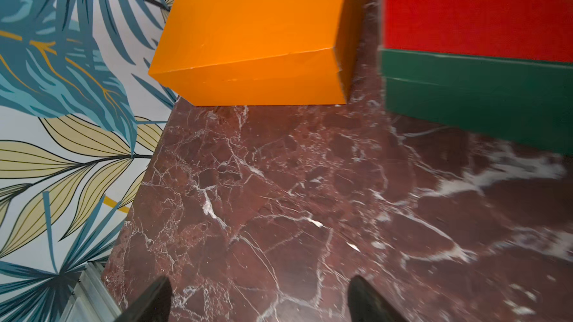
the orange shoebox located at column 261, row 34 depth estimate:
284 millimeters.
up/down move to align with the orange shoebox located at column 261, row 34 (tool frame):
Up: 101 millimeters.
